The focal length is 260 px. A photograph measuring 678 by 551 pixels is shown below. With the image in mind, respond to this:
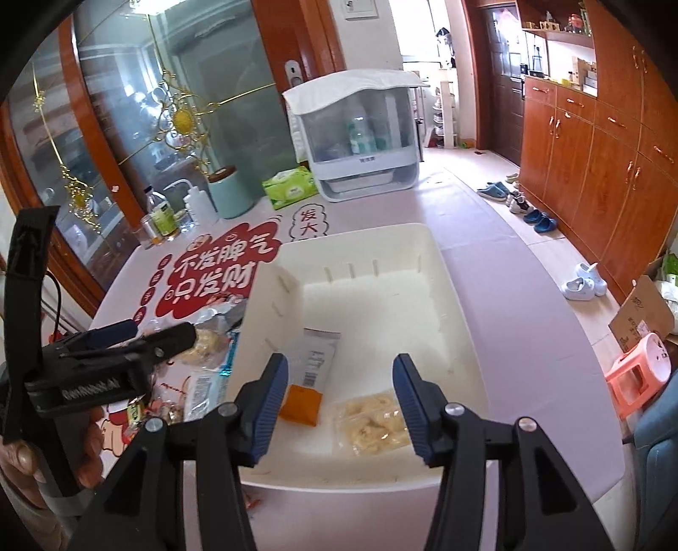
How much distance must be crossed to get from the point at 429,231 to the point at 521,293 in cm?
18.1

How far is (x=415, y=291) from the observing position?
37.1 cm

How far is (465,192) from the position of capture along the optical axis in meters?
0.540

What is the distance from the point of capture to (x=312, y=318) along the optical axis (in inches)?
14.91

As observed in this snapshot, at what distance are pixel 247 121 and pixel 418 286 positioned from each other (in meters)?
0.647

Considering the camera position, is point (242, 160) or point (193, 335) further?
point (242, 160)

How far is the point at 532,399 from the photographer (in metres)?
0.229

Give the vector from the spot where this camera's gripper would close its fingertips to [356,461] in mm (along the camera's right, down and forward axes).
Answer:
(17, 146, 106)

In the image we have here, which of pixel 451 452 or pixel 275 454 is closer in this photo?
pixel 451 452

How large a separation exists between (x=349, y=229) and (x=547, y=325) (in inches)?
15.97

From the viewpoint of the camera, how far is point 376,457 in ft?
0.766

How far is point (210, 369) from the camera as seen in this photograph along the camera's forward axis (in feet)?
1.160

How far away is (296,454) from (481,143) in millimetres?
3436

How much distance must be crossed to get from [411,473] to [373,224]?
44.2cm

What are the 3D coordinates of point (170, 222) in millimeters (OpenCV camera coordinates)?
(-541, -219, 675)

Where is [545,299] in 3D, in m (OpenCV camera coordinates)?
(0.320, 0.013, 0.310)

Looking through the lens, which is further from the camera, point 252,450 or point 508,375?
point 508,375

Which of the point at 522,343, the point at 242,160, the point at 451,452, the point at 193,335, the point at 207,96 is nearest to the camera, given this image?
the point at 451,452

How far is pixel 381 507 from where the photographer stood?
19.6cm

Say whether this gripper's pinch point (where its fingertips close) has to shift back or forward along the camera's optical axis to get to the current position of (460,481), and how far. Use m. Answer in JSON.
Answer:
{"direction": "back", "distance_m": 0.081}

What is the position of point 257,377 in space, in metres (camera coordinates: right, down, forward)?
(-0.098, 0.102, 0.285)

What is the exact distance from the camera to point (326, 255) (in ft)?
1.258

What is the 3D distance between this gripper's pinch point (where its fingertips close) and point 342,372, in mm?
194

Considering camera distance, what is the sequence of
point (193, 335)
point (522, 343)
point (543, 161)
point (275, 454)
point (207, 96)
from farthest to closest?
point (543, 161), point (207, 96), point (522, 343), point (275, 454), point (193, 335)

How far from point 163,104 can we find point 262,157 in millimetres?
378

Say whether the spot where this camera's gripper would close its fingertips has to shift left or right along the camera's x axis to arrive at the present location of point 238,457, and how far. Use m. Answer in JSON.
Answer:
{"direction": "left", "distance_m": 0.033}

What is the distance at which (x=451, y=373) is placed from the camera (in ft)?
0.887
